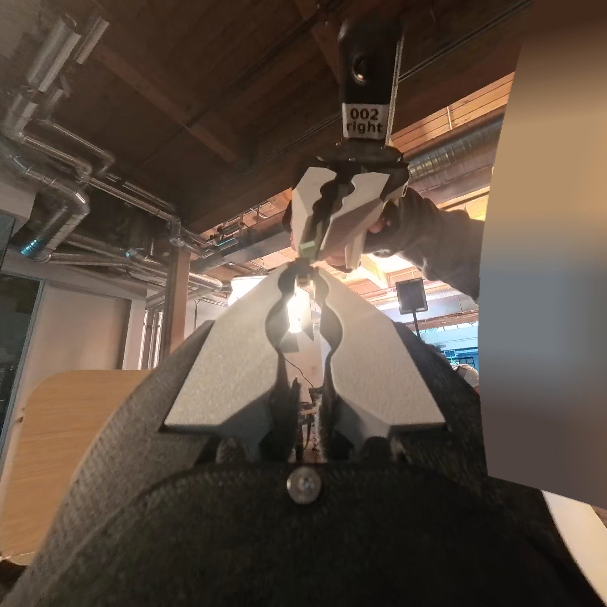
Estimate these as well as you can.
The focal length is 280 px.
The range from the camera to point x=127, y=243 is 3.40 m.
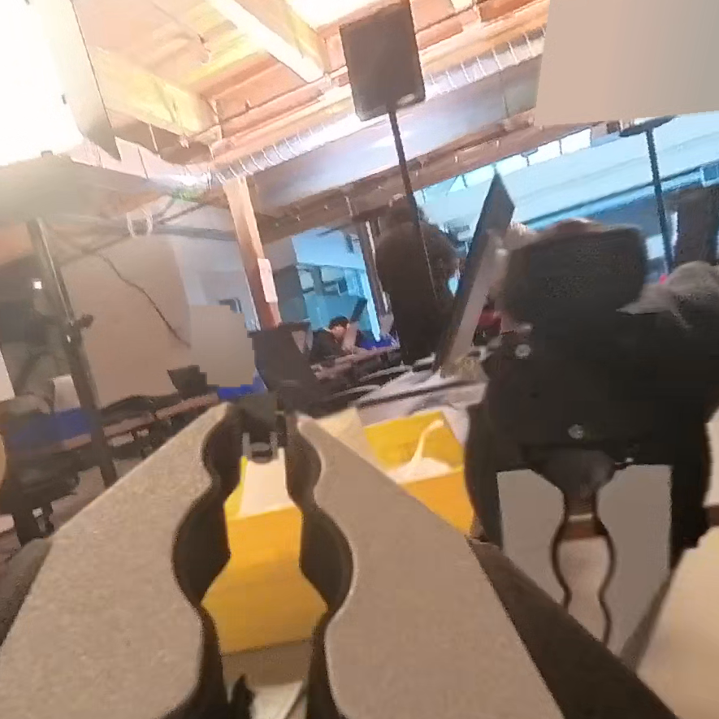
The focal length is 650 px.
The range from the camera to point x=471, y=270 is 1.04 m.
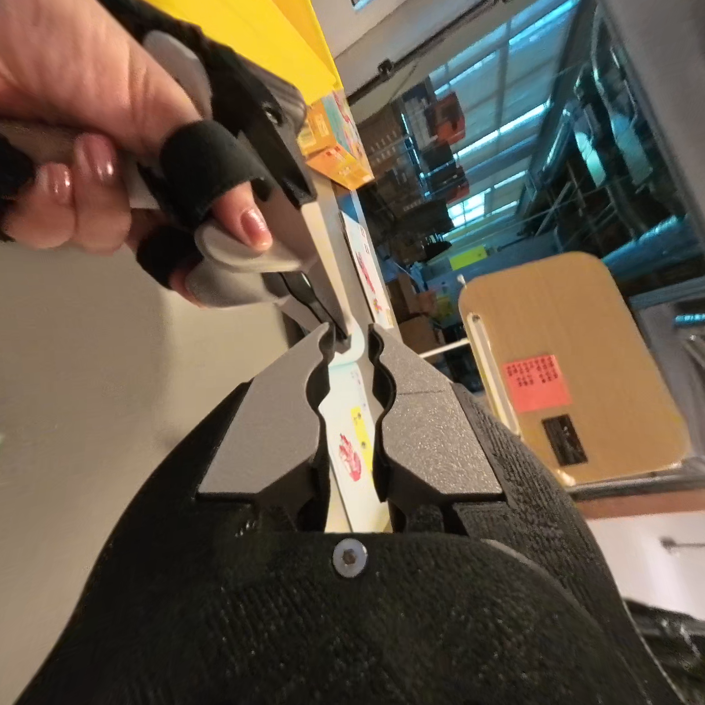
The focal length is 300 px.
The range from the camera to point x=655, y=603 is 3.61 m.
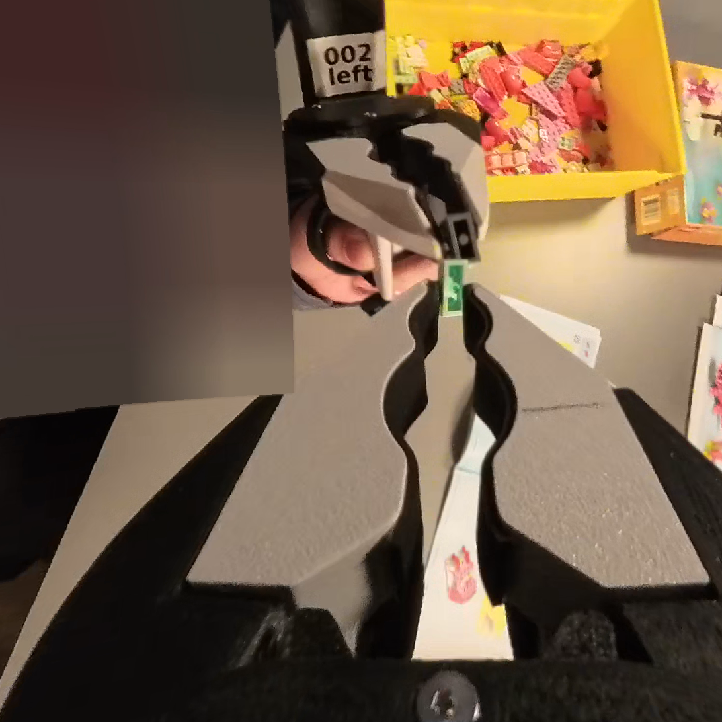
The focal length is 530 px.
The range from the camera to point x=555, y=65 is 0.56 m.
